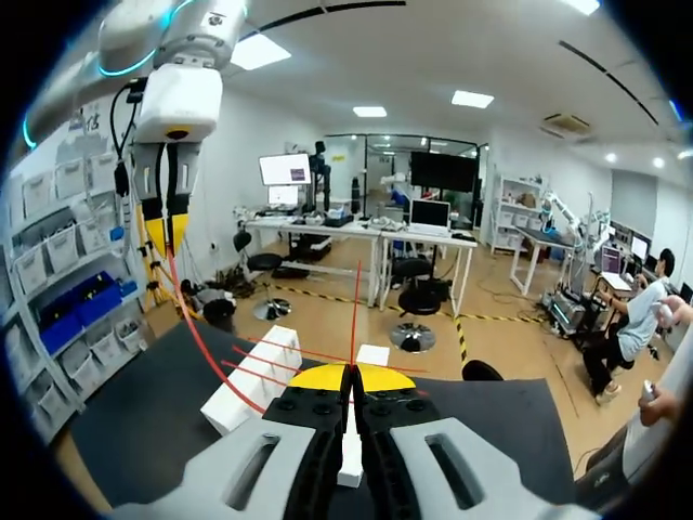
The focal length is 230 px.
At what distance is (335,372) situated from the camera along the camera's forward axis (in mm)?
87

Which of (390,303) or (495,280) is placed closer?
(390,303)

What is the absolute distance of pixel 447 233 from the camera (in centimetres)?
187.5

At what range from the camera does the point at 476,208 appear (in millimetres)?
5117

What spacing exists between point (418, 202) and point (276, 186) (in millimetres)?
1573

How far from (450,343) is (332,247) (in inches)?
104.75

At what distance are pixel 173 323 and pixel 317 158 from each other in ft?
9.259

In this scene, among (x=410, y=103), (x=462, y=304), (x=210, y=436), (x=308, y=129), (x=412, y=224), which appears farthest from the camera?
(x=308, y=129)

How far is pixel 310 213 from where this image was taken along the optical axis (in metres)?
2.214

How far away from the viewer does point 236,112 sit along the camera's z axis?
7.983 feet

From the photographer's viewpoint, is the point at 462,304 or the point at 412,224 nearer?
the point at 412,224

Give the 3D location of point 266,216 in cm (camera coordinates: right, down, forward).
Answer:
(-93.0, -53.1, 233.8)

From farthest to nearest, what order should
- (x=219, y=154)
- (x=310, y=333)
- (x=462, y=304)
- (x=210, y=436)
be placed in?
(x=219, y=154)
(x=462, y=304)
(x=310, y=333)
(x=210, y=436)

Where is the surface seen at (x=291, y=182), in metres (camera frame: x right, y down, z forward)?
(-0.668, -0.911, 2.360)

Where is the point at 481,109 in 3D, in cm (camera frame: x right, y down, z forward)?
(214.4, -257.0, 269.0)

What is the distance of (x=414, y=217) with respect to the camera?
2.030 metres

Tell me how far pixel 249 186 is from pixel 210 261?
1.320 metres

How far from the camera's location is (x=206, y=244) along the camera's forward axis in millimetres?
2432

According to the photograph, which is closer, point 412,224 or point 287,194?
point 412,224

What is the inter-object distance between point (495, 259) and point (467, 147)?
3.163 meters

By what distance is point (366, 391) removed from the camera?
72mm

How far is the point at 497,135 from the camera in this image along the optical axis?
334.1cm

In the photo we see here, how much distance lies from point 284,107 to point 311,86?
1282 mm
